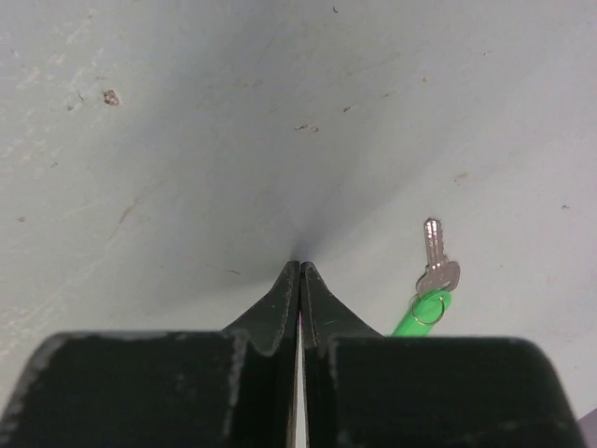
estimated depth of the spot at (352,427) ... 1.2 in
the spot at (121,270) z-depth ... 5.1 in
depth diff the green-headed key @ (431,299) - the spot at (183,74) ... 3.6 in
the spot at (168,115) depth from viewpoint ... 4.2 in
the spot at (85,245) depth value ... 4.7 in
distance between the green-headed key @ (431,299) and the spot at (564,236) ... 3.5 in
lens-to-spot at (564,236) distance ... 8.1 in
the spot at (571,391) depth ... 13.5 in
